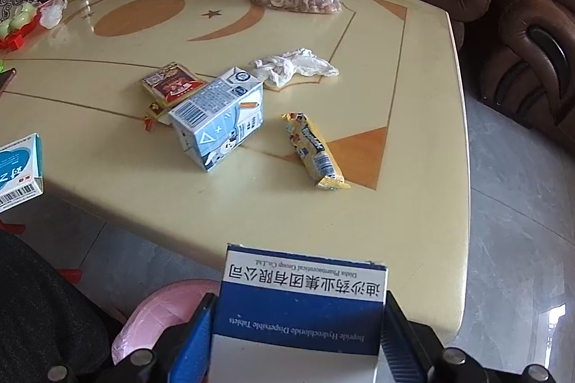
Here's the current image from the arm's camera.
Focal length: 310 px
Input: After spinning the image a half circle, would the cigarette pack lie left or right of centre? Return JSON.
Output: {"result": "right"}
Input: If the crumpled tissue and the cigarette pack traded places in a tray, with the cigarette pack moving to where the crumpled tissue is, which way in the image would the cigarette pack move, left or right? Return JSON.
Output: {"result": "right"}
